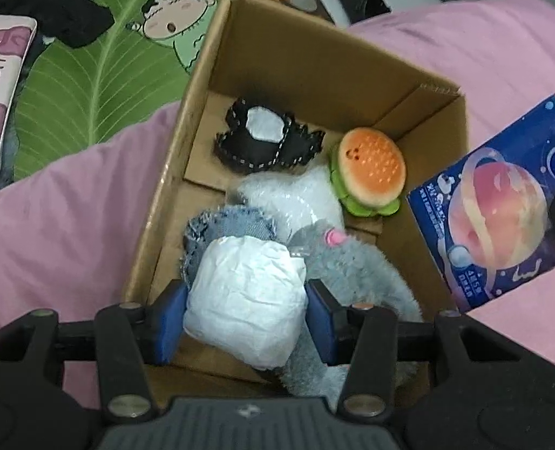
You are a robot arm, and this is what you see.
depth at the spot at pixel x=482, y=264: 5.0 inches
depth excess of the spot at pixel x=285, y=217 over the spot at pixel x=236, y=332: 3.8 inches
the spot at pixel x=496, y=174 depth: 4.9 inches
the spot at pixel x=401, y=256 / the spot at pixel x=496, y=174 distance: 4.8 inches
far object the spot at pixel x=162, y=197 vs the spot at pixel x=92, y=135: The spot at pixel x=92, y=135
